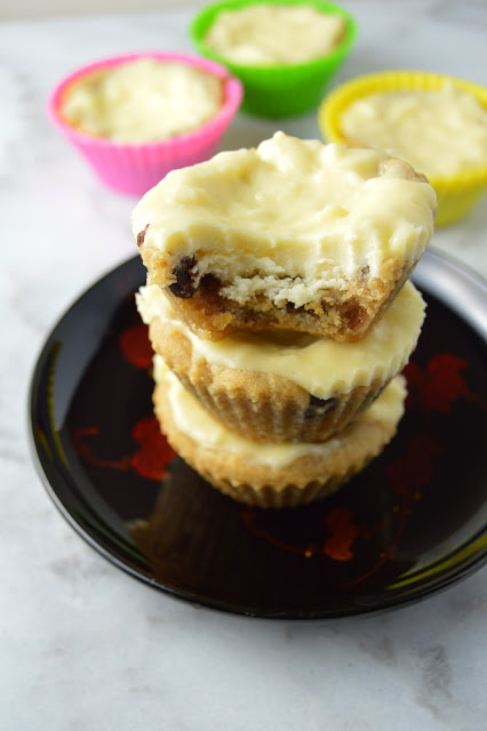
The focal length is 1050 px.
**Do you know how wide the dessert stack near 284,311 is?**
0.069 m

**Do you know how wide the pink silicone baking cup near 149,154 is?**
0.061 m

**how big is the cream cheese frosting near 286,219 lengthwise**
0.069 m

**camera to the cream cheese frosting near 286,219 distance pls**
0.244 m

